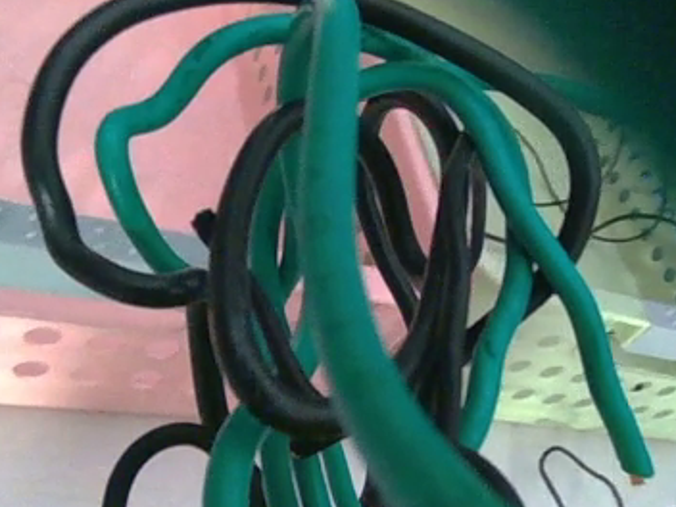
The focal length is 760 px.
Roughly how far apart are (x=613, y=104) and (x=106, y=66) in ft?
0.98

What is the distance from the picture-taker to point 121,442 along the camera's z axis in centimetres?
21.0

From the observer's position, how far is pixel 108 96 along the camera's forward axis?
307 millimetres

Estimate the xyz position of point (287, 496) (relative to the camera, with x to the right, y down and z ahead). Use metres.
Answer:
(-0.005, 0.024, 0.073)

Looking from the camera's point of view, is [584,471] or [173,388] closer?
[173,388]

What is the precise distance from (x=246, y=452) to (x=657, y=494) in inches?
11.47

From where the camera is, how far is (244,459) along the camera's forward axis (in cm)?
6.0

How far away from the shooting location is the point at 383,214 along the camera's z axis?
0.285 feet

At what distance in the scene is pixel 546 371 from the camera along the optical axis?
263 millimetres

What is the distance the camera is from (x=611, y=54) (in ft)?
1.57

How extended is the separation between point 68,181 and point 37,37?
0.277 feet

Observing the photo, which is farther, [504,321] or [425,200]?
[425,200]

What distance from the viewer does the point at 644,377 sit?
0.28m

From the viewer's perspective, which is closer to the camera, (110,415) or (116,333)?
(116,333)

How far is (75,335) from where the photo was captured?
0.18 metres

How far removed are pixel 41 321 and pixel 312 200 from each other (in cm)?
13.8

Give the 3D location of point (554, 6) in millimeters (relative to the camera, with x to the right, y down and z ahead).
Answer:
(136, -155, 485)
